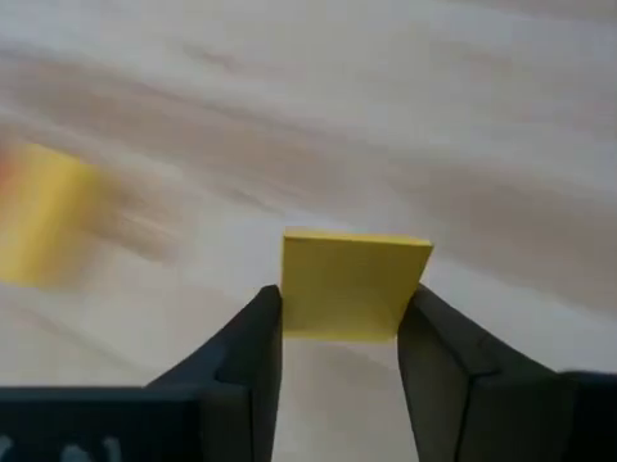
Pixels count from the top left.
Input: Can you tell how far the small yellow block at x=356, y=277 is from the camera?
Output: 9 cm
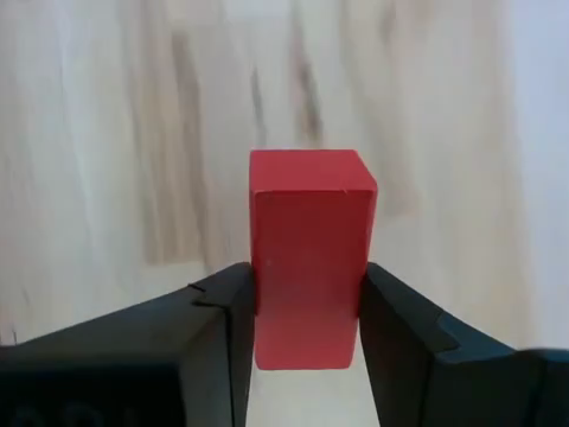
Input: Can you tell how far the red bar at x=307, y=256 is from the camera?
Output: 9 cm
